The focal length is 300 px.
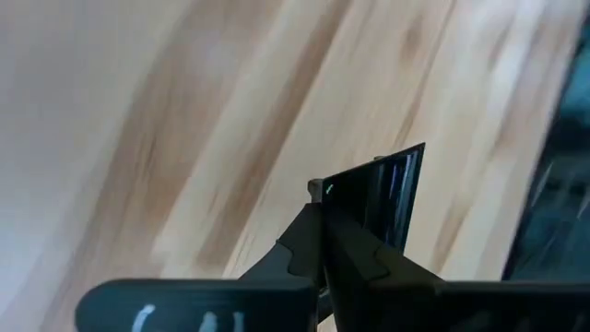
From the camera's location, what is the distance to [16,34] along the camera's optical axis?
0.410ft

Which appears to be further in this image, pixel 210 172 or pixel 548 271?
pixel 548 271

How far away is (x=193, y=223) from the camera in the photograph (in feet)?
0.54

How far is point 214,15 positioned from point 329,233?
0.14 meters

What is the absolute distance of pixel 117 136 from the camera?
14.5 centimetres

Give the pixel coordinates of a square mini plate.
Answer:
(383,188)

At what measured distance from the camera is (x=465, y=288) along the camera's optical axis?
3.5 cm

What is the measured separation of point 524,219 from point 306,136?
308 millimetres

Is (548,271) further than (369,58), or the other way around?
(548,271)

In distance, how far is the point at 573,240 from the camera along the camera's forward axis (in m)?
0.34

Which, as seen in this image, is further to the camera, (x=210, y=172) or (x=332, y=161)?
(x=332, y=161)

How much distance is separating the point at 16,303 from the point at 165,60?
13.1 cm

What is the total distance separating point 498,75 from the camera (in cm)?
29.7

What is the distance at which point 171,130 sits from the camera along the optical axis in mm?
157

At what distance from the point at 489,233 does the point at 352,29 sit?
10.12 inches

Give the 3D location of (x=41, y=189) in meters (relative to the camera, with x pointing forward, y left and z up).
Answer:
(0.133, 0.115, -0.009)

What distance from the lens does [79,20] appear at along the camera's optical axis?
13.5cm

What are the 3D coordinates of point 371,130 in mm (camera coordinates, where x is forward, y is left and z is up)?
(223, -55, 28)
